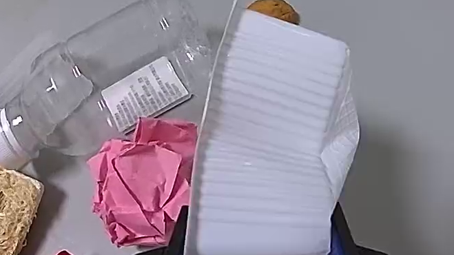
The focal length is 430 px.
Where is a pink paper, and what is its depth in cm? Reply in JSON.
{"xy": [144, 176], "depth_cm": 17.5}
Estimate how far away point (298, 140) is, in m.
0.110
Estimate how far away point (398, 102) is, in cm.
22.6
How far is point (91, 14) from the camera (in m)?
0.280
